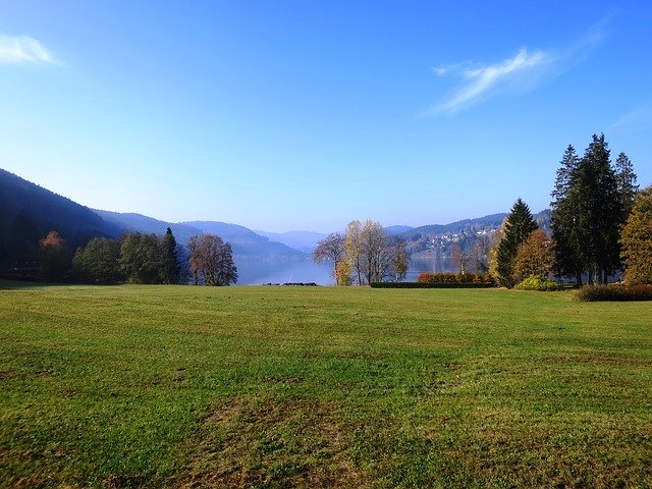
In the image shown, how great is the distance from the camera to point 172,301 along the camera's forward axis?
28.7 meters

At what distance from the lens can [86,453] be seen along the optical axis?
22.5 feet

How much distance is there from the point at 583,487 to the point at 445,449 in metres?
1.88

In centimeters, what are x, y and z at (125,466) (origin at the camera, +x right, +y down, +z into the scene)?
(-295, 326, 655)

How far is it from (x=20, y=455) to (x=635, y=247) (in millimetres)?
51110

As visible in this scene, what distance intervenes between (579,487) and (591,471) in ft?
1.83

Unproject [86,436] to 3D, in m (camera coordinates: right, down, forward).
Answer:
(-4.00, 3.21, 7.43)

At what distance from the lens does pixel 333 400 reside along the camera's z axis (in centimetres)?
929

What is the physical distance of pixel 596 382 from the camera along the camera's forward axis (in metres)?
10.9

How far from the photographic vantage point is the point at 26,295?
90.3 feet

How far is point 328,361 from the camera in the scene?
12.8 metres

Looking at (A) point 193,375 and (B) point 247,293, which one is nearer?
(A) point 193,375

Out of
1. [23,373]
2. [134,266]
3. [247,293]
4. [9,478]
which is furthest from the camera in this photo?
[134,266]

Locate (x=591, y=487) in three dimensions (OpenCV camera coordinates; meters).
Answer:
(3.53, 3.23, 5.92)

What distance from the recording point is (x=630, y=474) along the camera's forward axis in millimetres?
6223

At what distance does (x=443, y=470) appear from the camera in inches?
251

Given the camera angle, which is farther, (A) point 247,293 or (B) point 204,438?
(A) point 247,293

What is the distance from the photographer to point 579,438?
7379 millimetres

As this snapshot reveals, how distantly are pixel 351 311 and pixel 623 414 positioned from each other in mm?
17223

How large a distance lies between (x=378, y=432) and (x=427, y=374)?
4.18 meters

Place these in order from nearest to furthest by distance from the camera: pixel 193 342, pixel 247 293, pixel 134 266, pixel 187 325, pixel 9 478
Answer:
pixel 9 478, pixel 193 342, pixel 187 325, pixel 247 293, pixel 134 266

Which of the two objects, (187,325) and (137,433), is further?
(187,325)

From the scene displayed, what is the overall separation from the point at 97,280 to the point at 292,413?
78.7 m
